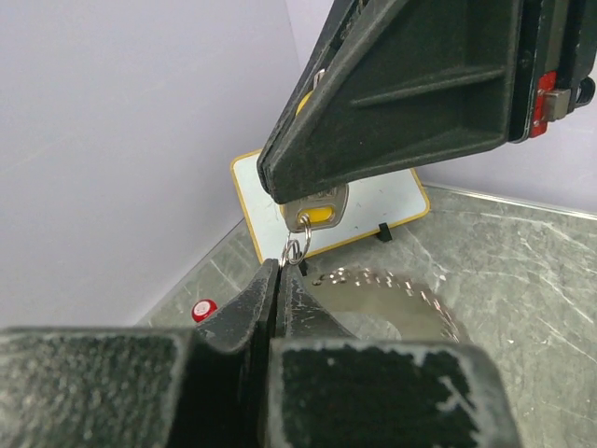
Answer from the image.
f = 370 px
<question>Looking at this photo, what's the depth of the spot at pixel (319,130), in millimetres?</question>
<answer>110</answer>
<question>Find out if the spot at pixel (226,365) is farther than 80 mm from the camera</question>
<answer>no</answer>
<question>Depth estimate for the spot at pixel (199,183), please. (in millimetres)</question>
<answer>664</answer>
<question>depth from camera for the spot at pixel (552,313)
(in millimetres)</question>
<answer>456</answer>
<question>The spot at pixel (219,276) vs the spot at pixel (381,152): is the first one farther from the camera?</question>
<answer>yes</answer>
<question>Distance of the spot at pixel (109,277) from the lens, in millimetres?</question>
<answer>575</answer>
